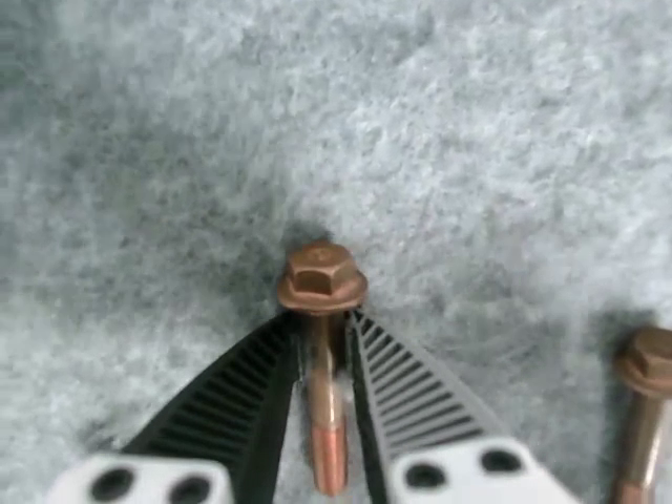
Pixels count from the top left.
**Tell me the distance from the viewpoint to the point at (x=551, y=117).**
Roughly 10.4cm from the viewpoint.

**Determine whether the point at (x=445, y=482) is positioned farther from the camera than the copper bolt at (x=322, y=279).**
no

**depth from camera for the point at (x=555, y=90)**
About 10.2cm.

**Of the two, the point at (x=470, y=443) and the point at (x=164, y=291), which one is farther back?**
Looks like the point at (x=164, y=291).

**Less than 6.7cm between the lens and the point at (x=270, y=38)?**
no

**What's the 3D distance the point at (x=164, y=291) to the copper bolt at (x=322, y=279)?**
About 4.7cm apart.

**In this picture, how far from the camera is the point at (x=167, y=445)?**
It's 8.2cm away.

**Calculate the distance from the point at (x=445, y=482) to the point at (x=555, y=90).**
8.2cm or so.

